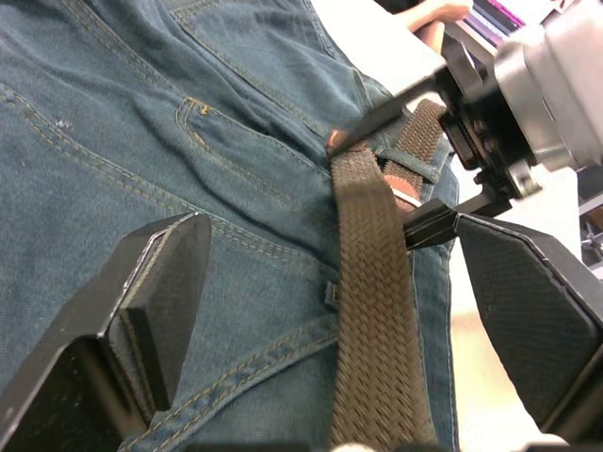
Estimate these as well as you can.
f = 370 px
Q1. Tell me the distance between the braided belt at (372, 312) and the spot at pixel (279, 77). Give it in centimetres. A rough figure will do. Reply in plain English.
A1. 22 cm or so.

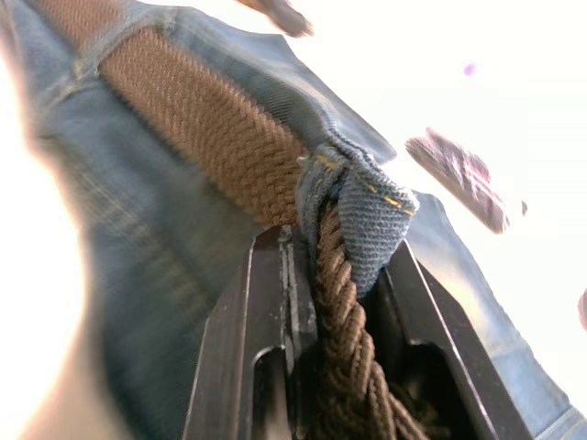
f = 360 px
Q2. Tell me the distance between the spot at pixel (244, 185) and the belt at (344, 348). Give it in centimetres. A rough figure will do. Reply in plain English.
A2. 6 cm or so.

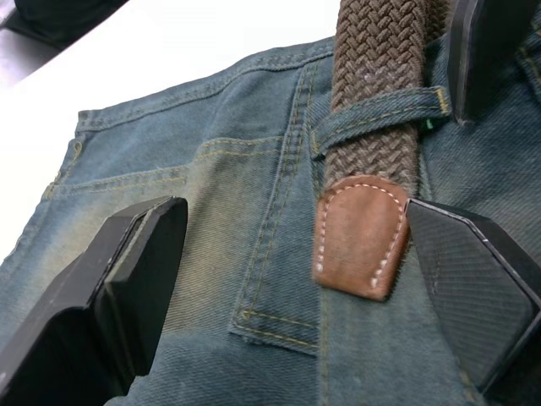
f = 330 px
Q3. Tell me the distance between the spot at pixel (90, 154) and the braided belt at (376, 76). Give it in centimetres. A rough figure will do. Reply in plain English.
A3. 25 cm or so.

